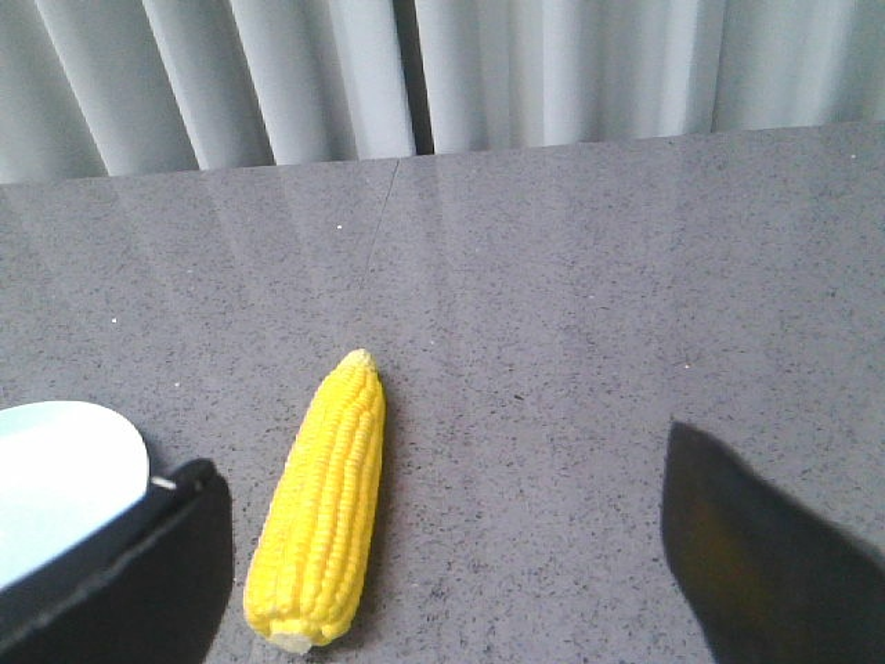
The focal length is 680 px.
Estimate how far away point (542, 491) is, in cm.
36.2
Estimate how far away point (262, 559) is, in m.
0.30
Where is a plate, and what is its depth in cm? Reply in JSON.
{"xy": [56, 465], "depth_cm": 41.3}
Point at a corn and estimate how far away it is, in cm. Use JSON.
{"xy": [322, 505], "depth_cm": 31.6}
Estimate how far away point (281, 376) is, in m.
0.46
